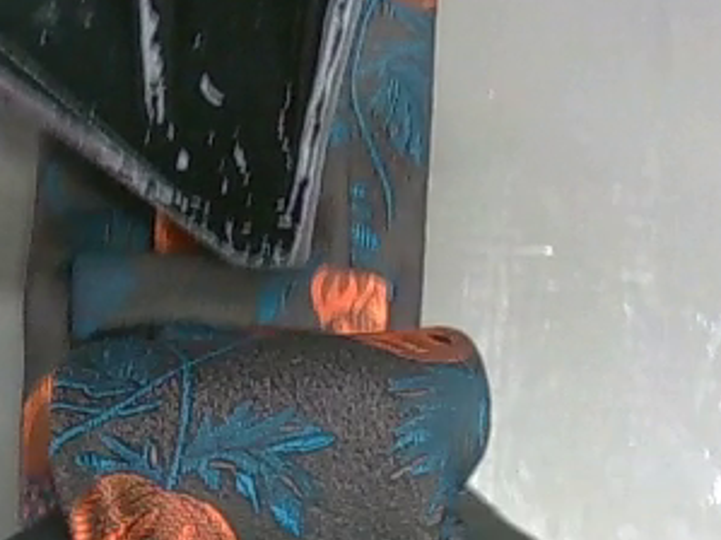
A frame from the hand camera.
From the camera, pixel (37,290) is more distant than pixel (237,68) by 3 cm.
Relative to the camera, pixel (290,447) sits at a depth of 11 cm.
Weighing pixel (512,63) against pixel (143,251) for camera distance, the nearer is pixel (143,251).
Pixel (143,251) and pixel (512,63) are 8 cm apart.
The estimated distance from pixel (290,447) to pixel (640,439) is 9 cm.
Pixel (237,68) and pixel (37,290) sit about 5 cm from each other.
